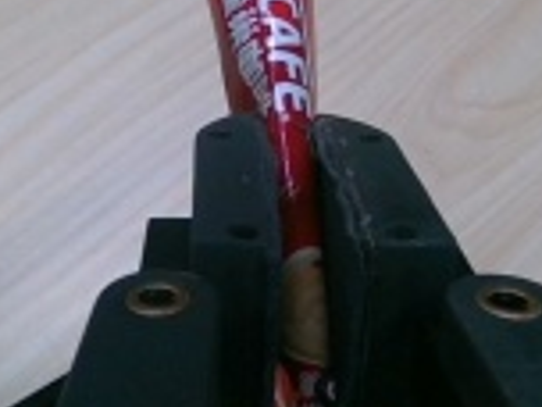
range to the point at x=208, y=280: 8 centimeters.
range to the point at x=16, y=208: 25 centimeters.
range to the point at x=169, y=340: 7 centimeters.
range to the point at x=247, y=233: 8 centimeters.
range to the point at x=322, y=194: 10 centimeters.
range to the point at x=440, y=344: 8 centimeters.
